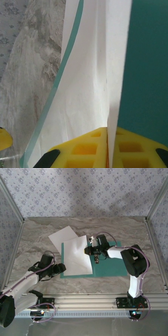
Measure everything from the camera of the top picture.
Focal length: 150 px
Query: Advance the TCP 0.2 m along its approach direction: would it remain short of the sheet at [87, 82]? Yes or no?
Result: no
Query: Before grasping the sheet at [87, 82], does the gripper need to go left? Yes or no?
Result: yes
